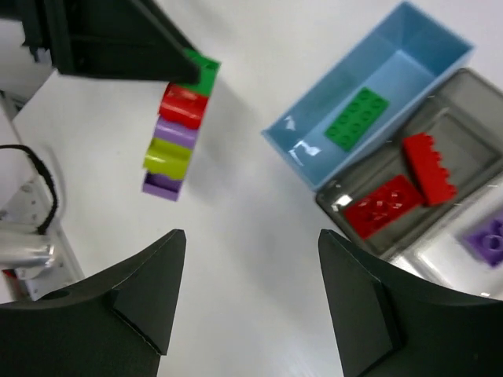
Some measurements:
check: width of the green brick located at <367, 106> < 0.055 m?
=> yes
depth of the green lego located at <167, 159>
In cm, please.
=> It's about 23.3 cm away.
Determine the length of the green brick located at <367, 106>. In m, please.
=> About 0.064 m, I think.
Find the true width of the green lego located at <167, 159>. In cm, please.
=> 3.2 cm
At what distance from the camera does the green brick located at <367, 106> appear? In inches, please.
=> Somewhere near 12.4 in.
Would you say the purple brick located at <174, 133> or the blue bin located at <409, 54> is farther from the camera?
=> It would be the blue bin.
